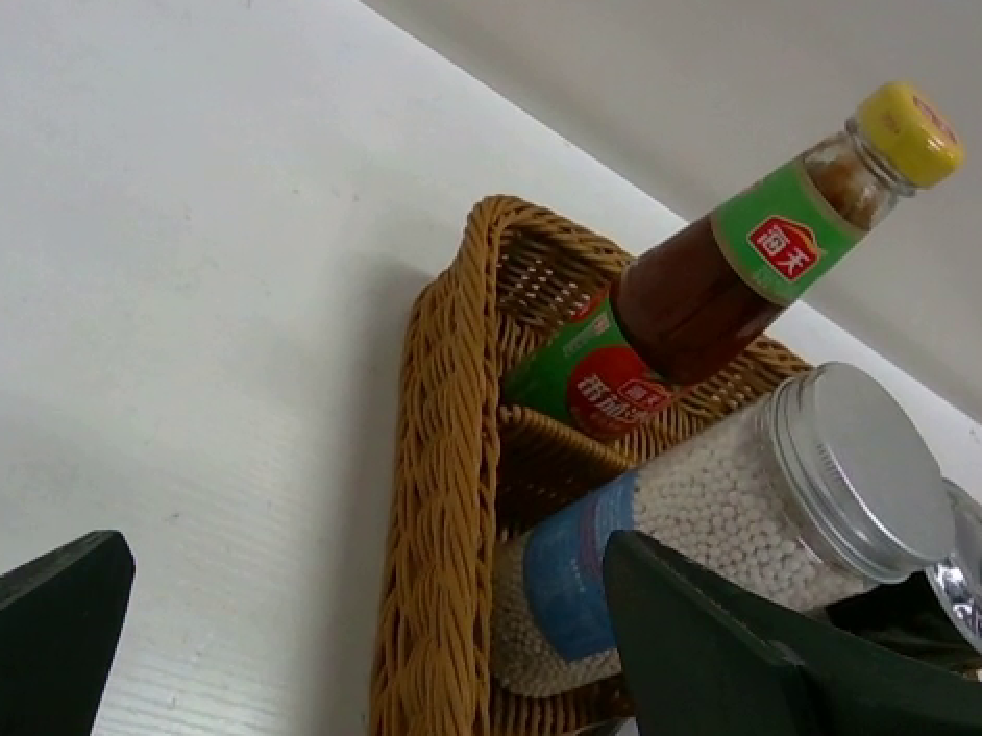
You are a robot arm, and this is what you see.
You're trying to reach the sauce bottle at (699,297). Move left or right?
right

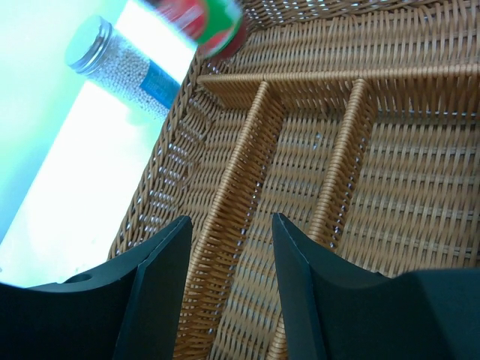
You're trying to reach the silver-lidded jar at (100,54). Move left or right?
left

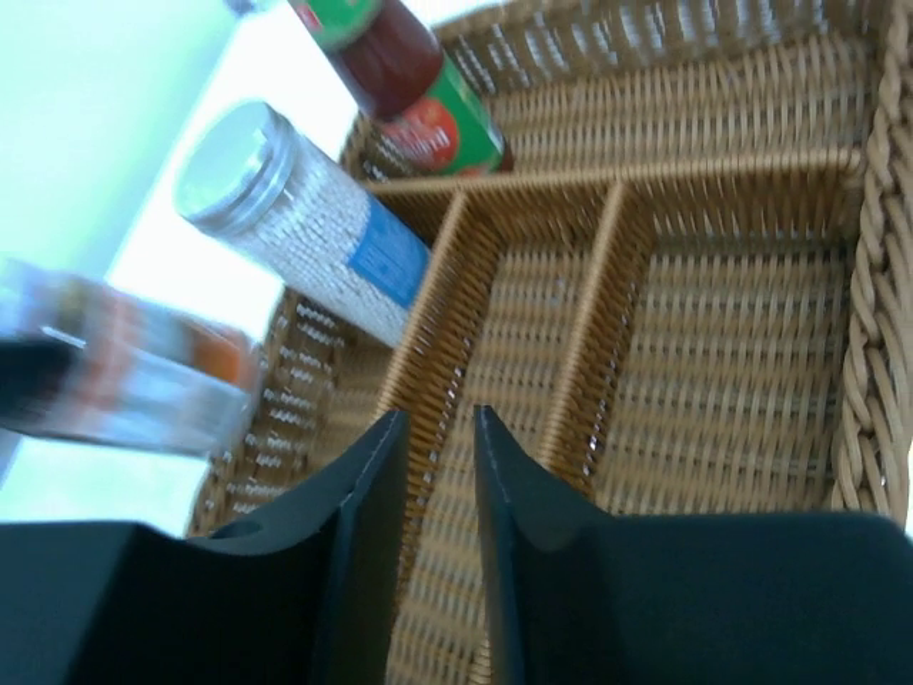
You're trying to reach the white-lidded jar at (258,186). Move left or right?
left

